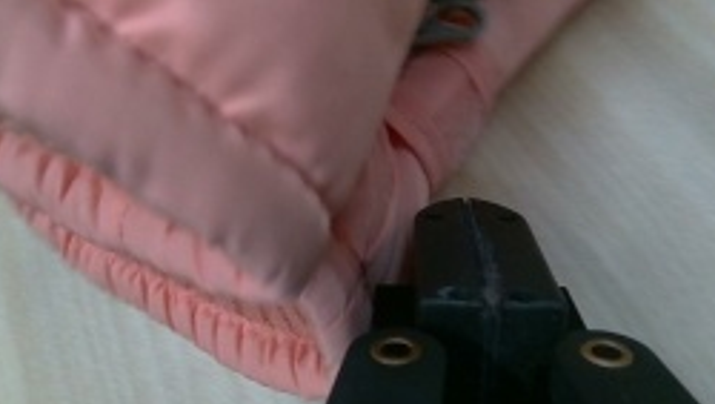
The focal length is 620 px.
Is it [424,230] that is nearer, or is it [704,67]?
[424,230]

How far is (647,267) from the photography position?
11.2cm

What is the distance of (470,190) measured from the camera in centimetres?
12.5

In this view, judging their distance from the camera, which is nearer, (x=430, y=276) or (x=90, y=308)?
(x=430, y=276)

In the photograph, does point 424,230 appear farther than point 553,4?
No

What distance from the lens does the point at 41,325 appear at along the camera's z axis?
14.4cm

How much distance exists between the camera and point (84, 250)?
14.1 centimetres

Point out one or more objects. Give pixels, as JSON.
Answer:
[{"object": "ruffled cuff", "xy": [155, 104]}]

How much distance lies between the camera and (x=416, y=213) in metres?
0.098

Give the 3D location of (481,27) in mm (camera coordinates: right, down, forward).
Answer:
(23, -32, 113)

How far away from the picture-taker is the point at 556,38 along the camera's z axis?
133 mm

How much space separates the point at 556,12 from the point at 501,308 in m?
0.077

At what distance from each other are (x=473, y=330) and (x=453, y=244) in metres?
0.016

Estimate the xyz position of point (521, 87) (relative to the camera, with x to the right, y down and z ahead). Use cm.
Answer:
(3.5, -2.5, 13.1)

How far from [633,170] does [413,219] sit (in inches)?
1.94

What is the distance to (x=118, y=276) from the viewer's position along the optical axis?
0.445 ft

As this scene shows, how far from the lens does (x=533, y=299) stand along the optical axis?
73 mm

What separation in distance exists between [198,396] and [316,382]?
3.9 cm
